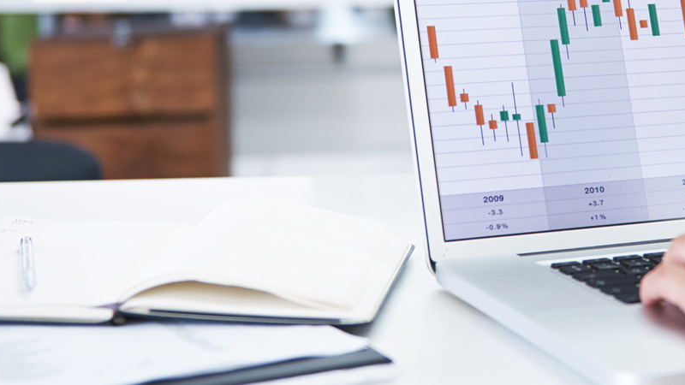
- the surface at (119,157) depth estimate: 315.7 centimetres
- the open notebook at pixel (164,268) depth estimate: 70.9 centimetres
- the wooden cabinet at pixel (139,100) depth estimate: 312.4 centimetres
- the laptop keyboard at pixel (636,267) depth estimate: 77.5 centimetres
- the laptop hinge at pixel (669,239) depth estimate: 84.3 centimetres
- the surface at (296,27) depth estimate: 350.0 centimetres
